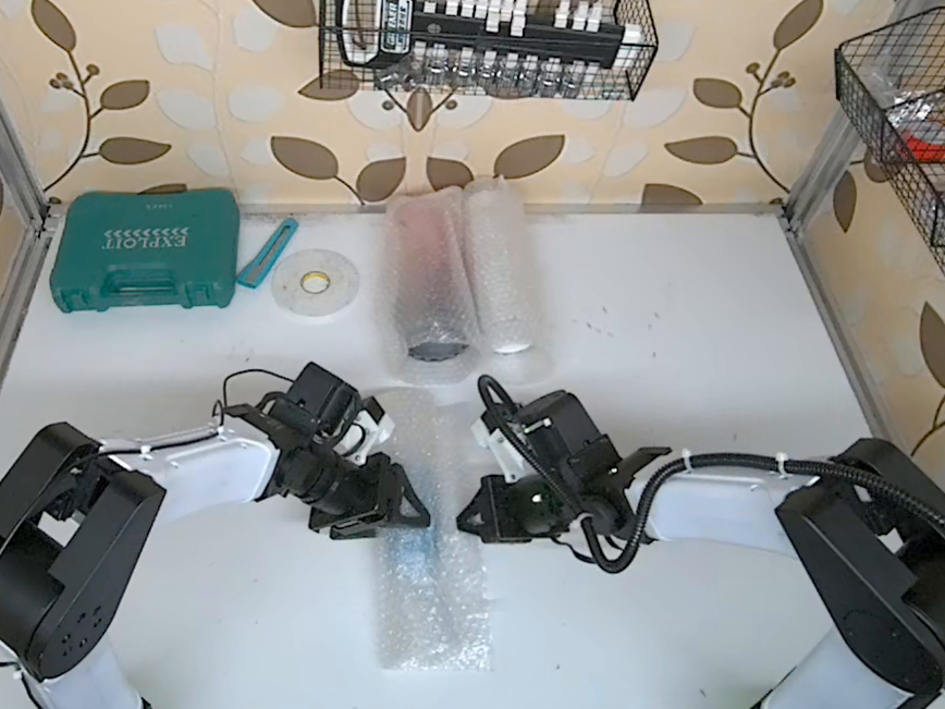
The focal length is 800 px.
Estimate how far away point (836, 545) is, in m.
0.476
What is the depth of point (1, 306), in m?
1.182
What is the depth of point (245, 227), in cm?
120.9
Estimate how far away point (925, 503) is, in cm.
49.6
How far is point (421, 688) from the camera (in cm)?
80.9
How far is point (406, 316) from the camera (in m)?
0.992
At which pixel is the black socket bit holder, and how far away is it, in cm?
(381, 17), 85.7 cm
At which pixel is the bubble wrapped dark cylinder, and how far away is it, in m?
(437, 301), 0.995 m
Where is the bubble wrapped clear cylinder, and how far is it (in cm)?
(501, 273), 104.9 cm
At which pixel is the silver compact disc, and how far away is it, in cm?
(318, 280), 114.1 cm
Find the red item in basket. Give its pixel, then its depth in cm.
(911, 148), 82.9 cm
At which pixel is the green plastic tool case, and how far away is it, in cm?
(182, 248), 111.9 cm
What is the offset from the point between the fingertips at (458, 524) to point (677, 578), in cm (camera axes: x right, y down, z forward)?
23.4, 4.7, -4.2
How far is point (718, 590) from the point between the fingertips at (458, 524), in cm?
28.4
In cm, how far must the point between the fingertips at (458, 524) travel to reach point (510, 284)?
31.0
